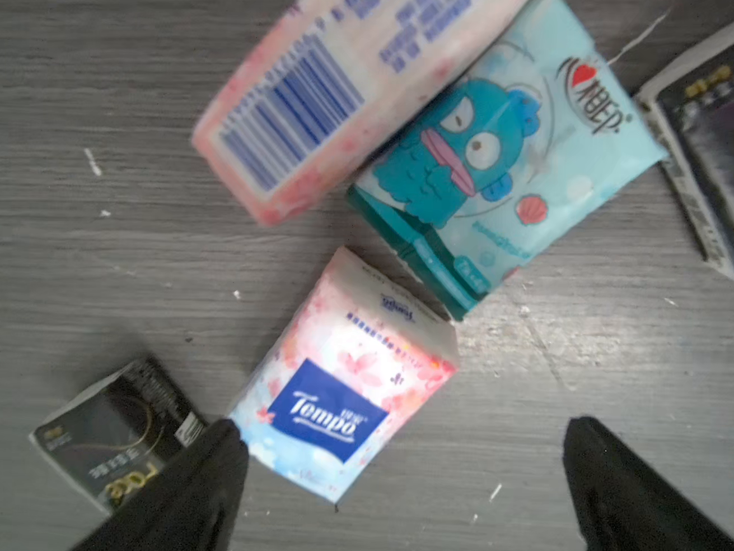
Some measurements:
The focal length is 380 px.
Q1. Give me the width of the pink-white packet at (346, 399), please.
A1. About 0.05 metres.

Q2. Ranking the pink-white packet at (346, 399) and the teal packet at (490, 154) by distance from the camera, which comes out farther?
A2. The pink-white packet.

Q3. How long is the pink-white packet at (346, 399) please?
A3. About 0.08 metres.

